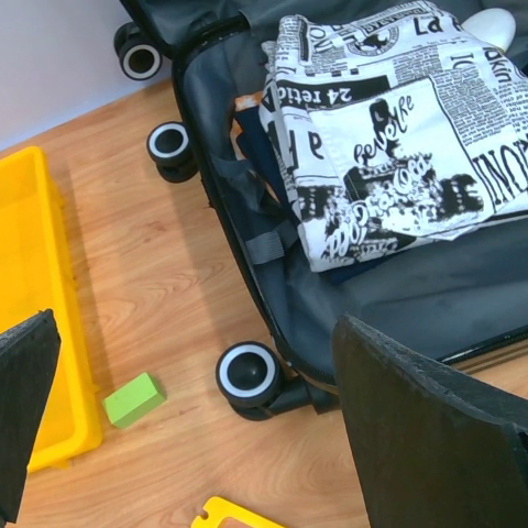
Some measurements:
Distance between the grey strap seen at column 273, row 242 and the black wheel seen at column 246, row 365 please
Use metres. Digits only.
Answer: 0.101
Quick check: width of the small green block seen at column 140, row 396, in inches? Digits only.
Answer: 1.3
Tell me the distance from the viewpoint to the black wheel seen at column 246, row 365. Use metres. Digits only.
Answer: 0.380
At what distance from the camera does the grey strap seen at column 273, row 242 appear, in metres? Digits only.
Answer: 0.382
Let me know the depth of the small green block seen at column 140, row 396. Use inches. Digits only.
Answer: 16.6
